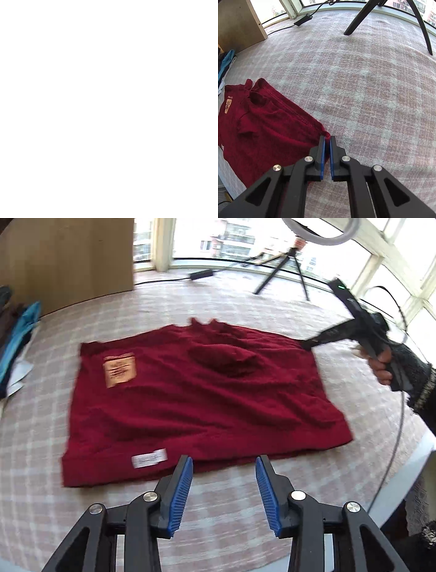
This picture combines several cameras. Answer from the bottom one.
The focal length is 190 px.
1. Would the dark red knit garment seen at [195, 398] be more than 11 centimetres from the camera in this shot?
Yes
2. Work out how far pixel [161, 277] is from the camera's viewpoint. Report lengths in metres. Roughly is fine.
0.47
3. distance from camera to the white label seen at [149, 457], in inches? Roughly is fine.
9
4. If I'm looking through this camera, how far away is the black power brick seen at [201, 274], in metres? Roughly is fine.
0.48
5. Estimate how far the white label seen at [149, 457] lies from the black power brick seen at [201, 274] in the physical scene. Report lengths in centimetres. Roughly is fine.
51
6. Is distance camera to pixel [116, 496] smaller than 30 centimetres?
Yes
